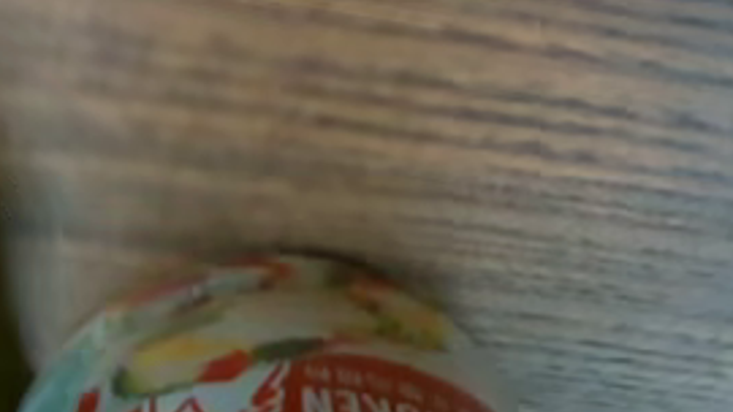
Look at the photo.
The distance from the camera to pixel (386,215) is 0.108 m.
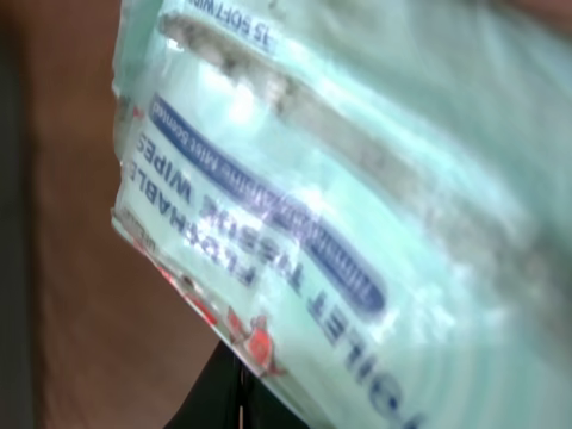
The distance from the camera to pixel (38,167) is 0.189 m.
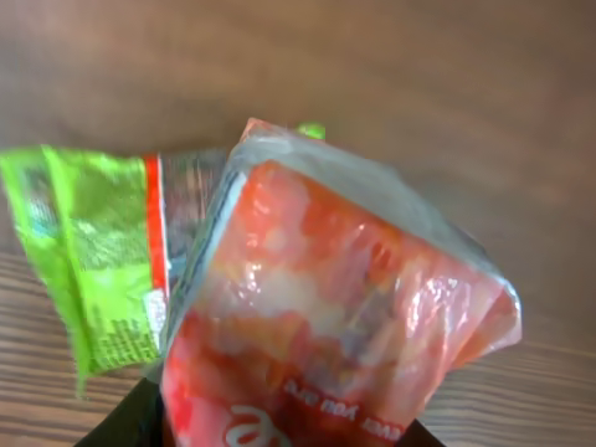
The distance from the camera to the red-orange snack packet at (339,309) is 0.061 m.
